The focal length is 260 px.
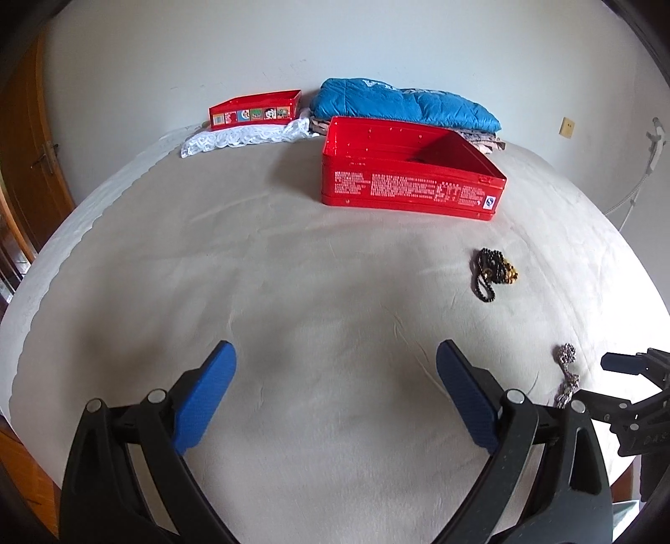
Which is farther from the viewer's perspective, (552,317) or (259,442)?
(552,317)

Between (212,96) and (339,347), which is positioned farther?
(212,96)

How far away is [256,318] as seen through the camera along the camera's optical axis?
20.2cm

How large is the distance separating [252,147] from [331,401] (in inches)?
20.25

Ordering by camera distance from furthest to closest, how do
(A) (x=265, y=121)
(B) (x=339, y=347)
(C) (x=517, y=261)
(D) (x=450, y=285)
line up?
(A) (x=265, y=121)
(C) (x=517, y=261)
(D) (x=450, y=285)
(B) (x=339, y=347)

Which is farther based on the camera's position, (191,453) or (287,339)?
(287,339)

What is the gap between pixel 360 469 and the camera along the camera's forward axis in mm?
126

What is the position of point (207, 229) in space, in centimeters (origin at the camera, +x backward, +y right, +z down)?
(-28.3, -15.7, -5.6)

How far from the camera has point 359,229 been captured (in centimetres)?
28.4

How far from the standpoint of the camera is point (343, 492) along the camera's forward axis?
0.12m

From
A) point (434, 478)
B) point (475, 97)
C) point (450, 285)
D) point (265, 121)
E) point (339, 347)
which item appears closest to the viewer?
point (434, 478)

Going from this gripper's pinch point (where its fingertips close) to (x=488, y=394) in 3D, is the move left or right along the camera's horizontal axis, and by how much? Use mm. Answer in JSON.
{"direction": "right", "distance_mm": 51}

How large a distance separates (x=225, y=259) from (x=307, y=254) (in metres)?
0.09

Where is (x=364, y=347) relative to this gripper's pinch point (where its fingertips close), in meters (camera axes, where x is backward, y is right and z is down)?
(-0.056, 0.022, 0.019)

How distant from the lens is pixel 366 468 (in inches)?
4.97

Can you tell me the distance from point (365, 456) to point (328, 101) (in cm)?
61.7

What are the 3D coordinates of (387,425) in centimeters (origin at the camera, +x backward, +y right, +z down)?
(-14.6, 3.3, 9.9)

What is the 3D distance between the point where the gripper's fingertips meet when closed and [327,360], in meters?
0.06

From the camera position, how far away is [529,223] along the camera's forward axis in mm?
321

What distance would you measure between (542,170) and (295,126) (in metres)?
0.72

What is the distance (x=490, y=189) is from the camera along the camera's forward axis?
0.28 meters

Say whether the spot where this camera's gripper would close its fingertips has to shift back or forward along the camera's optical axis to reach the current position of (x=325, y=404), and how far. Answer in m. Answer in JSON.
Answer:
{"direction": "forward", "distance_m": 0.026}

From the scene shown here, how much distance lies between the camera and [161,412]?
0.06 metres

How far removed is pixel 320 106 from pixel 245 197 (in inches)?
12.81

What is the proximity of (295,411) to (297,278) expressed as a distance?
11.9 centimetres

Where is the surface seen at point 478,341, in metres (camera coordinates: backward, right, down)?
(-0.188, 0.120, 0.056)

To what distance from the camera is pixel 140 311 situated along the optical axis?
19.8 centimetres
